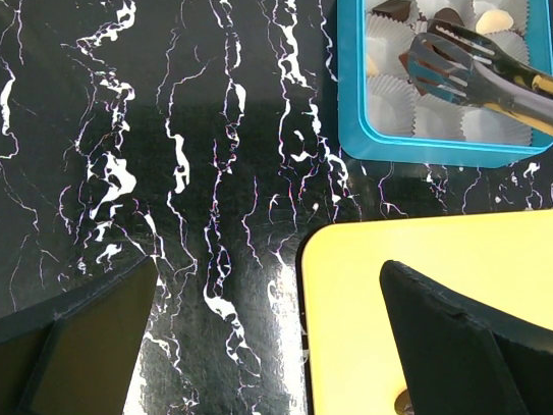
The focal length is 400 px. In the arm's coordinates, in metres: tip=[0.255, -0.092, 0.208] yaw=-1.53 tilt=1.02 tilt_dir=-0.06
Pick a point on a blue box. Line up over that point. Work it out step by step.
Blue box: at (361, 140)
Going straight down, the gripper lands at: (232, 275)
Gap right in the image ≈ 0.104 m
Gap up in the image ≈ 0.115 m
Image right, in the arm's axes = (cos(yaw), sin(yaw)) = (cos(-1.53), sin(-1.53)) = (0.041, -0.999)
Image up, in the arm's axes = (-sin(yaw), cos(yaw)) = (0.999, 0.041)
Move = gap right * image right + gap up * image up = 0.104 * (0.041, -0.999) + 0.115 * (0.999, 0.041) = (0.119, -0.099) m
Target = tip + move = (0.255, -0.092) + (0.119, -0.099) = (0.374, -0.191) m
Distance to move = sqrt(0.119^2 + (-0.099)^2) = 0.155 m
Lined up already (within 0.02 m)? 0.155 >= 0.02, so no
